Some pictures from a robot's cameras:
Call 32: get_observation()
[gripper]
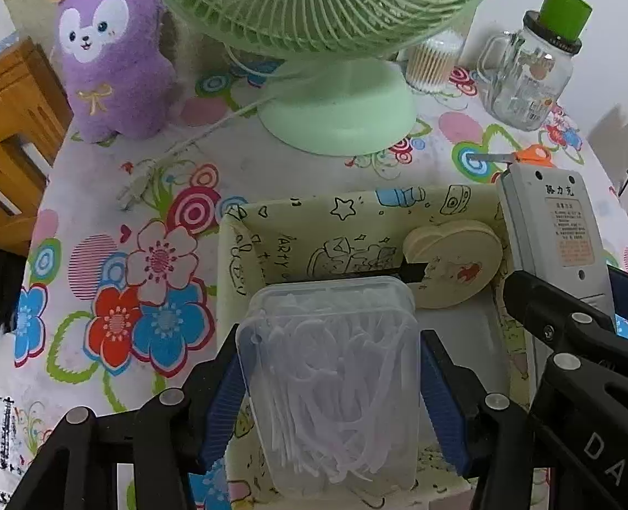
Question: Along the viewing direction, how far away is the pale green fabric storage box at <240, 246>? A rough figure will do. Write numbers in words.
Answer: seventeen centimetres

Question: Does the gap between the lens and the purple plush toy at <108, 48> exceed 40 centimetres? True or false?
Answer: false

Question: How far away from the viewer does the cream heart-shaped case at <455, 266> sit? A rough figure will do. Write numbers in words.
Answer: twenty-one centimetres

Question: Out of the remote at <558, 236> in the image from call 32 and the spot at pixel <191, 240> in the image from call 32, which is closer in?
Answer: the remote at <558, 236> in the image from call 32

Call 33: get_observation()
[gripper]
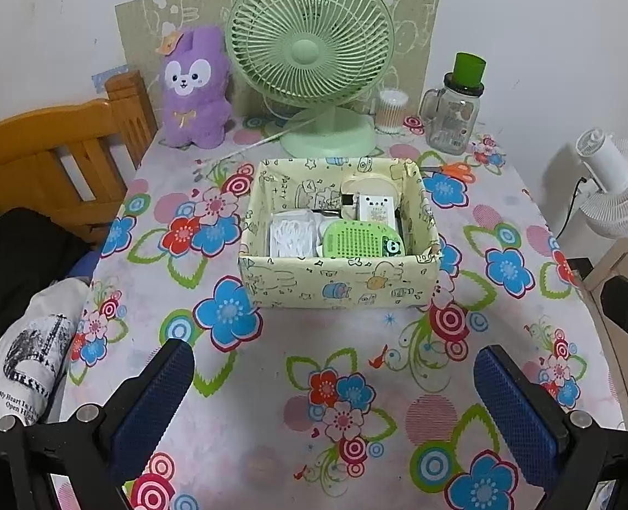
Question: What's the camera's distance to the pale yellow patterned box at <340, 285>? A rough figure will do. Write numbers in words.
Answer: thirty-four centimetres

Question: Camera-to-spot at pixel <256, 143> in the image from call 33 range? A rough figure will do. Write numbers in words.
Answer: fifty-eight centimetres

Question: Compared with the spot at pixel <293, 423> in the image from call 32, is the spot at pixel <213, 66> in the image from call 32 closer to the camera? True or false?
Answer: false

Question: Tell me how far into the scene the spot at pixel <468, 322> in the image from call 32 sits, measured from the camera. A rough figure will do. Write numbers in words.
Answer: twenty-three centimetres

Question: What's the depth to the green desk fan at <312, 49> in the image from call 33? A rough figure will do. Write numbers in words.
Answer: thirty-five centimetres

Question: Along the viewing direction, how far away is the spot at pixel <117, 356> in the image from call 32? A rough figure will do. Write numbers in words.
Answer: twenty-three centimetres

